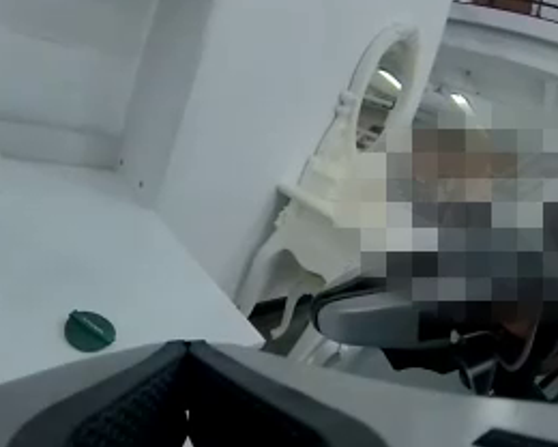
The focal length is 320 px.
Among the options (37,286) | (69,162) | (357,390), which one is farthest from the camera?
(69,162)

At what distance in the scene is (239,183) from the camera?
45.44 inches

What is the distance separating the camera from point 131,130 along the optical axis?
0.70 m

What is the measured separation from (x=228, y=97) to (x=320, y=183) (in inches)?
22.83

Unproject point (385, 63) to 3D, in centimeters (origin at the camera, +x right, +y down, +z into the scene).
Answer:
(57.2, -78.4, 157.1)

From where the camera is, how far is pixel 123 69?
65.4 centimetres

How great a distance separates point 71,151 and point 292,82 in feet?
2.55

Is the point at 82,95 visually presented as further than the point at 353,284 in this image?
Yes

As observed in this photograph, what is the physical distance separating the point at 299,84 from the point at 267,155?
0.28 m

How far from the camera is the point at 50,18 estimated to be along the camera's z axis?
47.8 cm

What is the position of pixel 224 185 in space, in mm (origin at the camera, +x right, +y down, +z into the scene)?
(-184, -128, 1104)

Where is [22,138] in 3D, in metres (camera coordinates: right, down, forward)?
(-0.554, -0.180, 0.548)

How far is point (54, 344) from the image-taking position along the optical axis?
26.6cm

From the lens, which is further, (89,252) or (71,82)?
(71,82)

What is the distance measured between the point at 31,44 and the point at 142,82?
270mm

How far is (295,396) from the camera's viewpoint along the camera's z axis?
7.9 cm

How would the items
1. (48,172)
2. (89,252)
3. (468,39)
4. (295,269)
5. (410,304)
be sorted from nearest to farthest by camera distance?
(410,304) → (89,252) → (48,172) → (295,269) → (468,39)

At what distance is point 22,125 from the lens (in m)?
0.54

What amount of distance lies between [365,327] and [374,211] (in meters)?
1.38

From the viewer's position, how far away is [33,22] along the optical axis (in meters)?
0.46

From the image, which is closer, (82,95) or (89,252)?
(89,252)

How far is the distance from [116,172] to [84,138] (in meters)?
0.12

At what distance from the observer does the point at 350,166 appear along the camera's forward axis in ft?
4.97
